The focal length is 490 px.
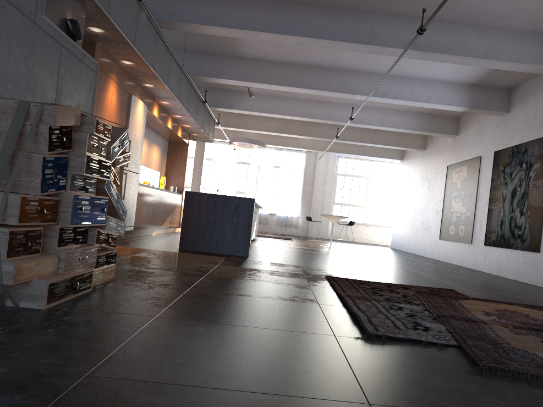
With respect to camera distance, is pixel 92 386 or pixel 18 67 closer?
pixel 92 386

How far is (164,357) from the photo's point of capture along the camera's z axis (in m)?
2.20

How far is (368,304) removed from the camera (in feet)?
13.7

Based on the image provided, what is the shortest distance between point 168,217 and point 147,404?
34.5 ft

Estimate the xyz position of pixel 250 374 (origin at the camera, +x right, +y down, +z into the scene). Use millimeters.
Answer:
(-89, 737, 2080)

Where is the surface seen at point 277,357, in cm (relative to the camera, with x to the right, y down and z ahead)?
(3, 76, 238)

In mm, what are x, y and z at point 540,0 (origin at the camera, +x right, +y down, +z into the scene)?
(3604, -2718, 6486)

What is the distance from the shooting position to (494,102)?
10.3 meters

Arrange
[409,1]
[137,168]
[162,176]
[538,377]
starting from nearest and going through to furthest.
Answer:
[538,377] < [409,1] < [137,168] < [162,176]

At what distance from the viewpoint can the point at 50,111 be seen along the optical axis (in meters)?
3.00

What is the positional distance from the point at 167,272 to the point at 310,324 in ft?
7.37

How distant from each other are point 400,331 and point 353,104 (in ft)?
35.0

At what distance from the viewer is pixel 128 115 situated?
26.6 ft

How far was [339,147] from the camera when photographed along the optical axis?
1900cm

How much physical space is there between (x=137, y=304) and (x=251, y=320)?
31.0 inches

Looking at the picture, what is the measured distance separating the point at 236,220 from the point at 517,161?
5873mm

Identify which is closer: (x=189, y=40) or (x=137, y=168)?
(x=137, y=168)

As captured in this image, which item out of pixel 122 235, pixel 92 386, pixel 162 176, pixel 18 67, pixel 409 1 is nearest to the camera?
pixel 92 386

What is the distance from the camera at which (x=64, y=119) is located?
312 centimetres

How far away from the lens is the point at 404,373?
2330 millimetres

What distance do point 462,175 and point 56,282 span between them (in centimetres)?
1143

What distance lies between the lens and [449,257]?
41.9 feet

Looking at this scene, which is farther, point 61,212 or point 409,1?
point 409,1
